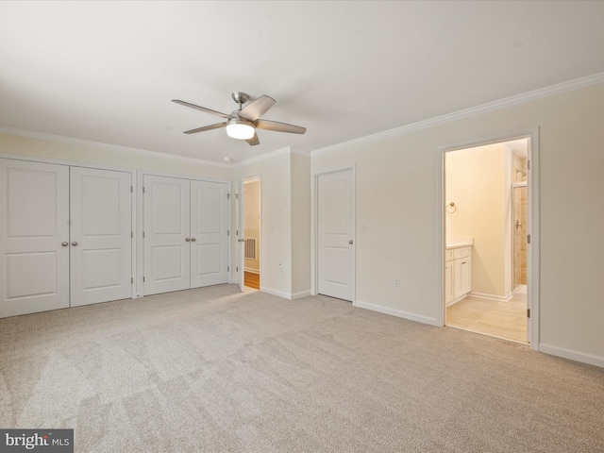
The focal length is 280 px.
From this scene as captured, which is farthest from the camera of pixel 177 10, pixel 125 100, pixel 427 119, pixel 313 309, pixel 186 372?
pixel 313 309

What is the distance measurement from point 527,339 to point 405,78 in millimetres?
2802

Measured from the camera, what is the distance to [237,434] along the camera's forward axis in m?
1.60

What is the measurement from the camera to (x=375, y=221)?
3.95 m

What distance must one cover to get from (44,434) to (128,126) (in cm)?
320

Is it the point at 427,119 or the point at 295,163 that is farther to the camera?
the point at 295,163

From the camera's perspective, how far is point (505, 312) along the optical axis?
3.91 metres

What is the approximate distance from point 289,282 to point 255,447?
10.1ft

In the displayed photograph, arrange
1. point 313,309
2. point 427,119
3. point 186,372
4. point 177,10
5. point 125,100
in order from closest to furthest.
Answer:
point 177,10 → point 186,372 → point 125,100 → point 427,119 → point 313,309

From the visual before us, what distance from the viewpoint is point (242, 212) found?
16.7 feet

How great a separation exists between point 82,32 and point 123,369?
2.48 m

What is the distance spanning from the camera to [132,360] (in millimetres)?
2490

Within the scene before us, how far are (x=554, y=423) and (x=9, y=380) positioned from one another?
376cm

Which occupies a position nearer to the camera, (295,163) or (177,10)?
(177,10)

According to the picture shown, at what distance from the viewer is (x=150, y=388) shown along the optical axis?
2059 mm

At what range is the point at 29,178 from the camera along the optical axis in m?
3.79

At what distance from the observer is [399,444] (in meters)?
1.53

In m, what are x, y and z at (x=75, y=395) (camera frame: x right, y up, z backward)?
(-1.57, -1.17, -1.95)

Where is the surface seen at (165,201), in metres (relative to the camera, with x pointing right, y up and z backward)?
(-2.39, 0.44, -4.96)

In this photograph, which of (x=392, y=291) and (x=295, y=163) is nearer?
(x=392, y=291)

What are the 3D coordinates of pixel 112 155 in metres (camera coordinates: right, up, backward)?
(-2.97, 1.12, -4.43)

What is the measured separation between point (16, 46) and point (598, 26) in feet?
12.6

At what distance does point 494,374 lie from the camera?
2250mm
